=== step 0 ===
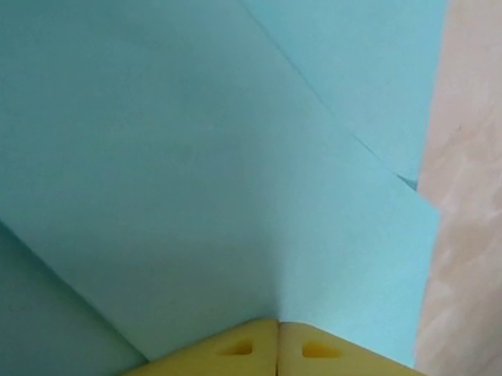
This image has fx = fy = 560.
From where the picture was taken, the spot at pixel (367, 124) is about 3.5 inches away.
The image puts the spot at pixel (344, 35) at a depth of 3.0 inches.
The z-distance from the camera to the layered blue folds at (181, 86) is 2.4 inches.
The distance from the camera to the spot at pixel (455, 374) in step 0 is 7.3 inches.
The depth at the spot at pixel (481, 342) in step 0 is 7.5 inches.
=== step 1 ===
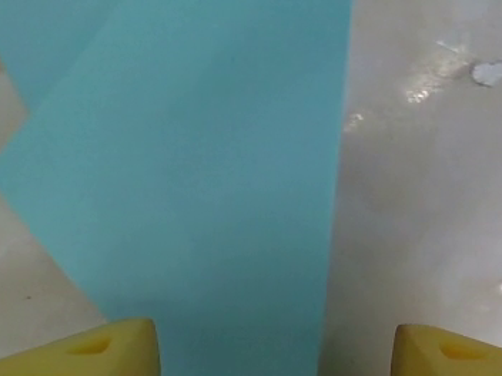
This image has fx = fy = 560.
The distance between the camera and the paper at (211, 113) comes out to 4.7 inches.
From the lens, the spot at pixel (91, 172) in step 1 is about 4.7 inches away.
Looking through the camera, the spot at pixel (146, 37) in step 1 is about 4.7 inches away.
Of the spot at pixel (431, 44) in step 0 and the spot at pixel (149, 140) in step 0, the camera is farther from the spot at pixel (431, 44) in step 0.
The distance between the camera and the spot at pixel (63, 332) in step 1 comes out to 4.8 inches.
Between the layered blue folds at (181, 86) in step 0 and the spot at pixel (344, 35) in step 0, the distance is 1.1 inches.
